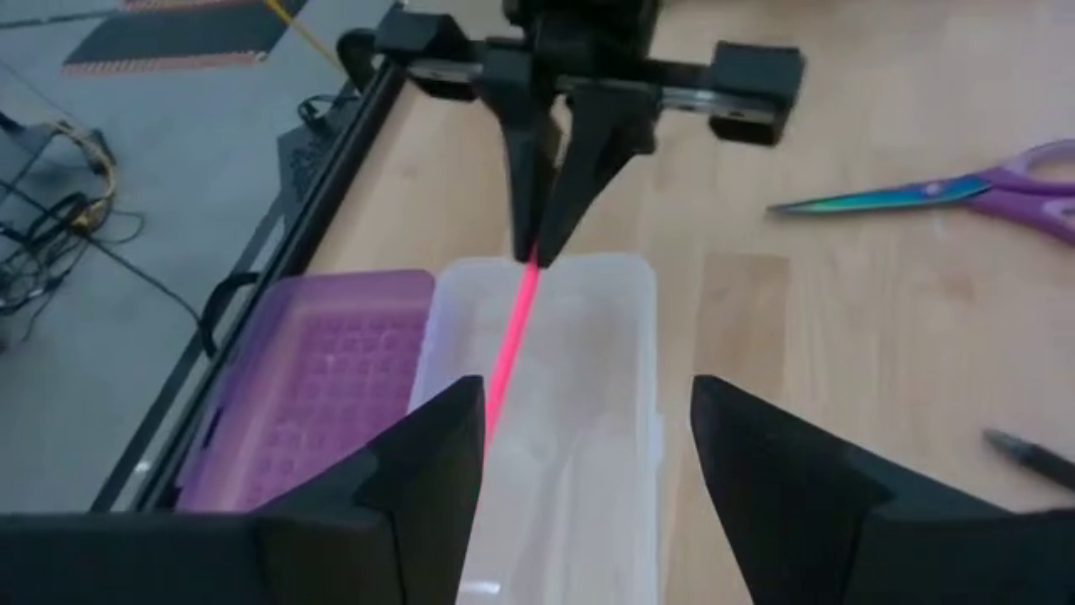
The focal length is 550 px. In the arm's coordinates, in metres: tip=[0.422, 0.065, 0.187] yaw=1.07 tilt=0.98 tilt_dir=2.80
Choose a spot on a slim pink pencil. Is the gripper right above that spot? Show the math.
Slim pink pencil: at (531, 271)
Where the gripper would land: (655, 566)
Gap right in the picture ≈ -0.034 m
Gap up in the picture ≈ 0.102 m
Picture right, in the arm's axes = (cos(yaw), sin(yaw)) = (cos(1.07), sin(1.07)) = (0.480, 0.877)
Picture up, in the arm's axes = (-sin(yaw), cos(yaw)) = (-0.877, 0.480)
Move = gap right × picture right + gap up × picture up = -0.034 × (0.480, 0.877) + 0.102 × (-0.877, 0.480) = (-0.106, 0.019) m
New position = tip + move = (0.422, 0.065) + (-0.106, 0.019) = (0.316, 0.084) m
Distance to move = √((-0.106)² + 0.019²) = 0.108 m
Lined up (within 0.02 m)? 0.108 ≥ 0.02, so no
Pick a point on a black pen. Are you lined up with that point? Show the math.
Black pen: at (1032, 456)
Where the gripper would land: (655, 566)
Gap right in the picture ≈ 0.169 m
Gap up in the picture ≈ 0.034 m
Picture right, in the arm's axes = (cos(yaw), sin(yaw)) = (cos(1.07), sin(1.07)) = (0.480, 0.877)
Picture up, in the arm's axes = (-sin(yaw), cos(yaw)) = (-0.877, 0.480)
Move = gap right × picture right + gap up × picture up = 0.169 × (0.480, 0.877) + 0.034 × (-0.877, 0.480) = (0.051, 0.165) m
New position = tip + move = (0.422, 0.065) + (0.051, 0.165) = (0.473, 0.230) m
Distance to move = √(0.051² + 0.165²) = 0.173 m
Lined up (within 0.02 m)? 0.173 ≥ 0.02, so no
